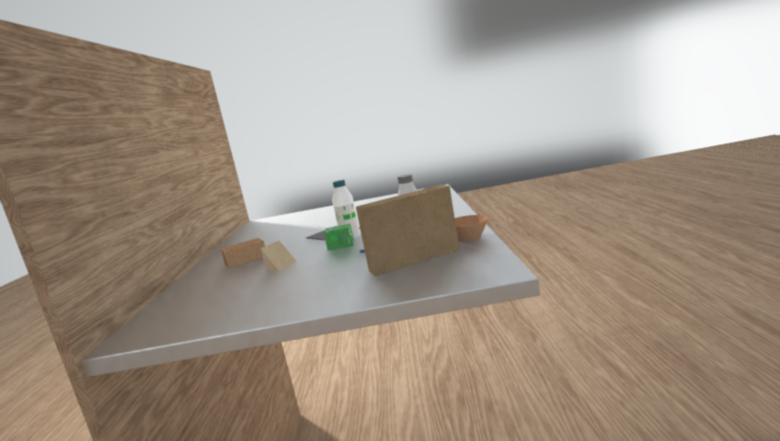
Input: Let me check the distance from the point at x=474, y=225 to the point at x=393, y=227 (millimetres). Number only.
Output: 177
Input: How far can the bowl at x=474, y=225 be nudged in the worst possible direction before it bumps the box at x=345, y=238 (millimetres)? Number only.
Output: 228
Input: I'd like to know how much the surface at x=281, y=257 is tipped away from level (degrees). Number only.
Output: 51
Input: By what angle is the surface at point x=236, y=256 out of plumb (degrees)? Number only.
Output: 0
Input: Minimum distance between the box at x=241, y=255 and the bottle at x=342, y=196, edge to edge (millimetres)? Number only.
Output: 181
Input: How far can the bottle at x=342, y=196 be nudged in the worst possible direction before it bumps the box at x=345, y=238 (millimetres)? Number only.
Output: 27
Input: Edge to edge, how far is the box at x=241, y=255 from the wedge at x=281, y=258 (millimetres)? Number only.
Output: 87
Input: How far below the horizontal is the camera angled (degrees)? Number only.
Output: 13
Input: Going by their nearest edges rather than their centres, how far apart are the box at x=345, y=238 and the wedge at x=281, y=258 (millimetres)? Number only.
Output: 77
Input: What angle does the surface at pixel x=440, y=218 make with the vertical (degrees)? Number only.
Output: 0
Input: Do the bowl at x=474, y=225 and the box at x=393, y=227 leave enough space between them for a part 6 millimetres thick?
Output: Yep
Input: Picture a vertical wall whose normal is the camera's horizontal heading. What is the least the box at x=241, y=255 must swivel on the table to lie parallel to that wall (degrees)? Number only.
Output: 30
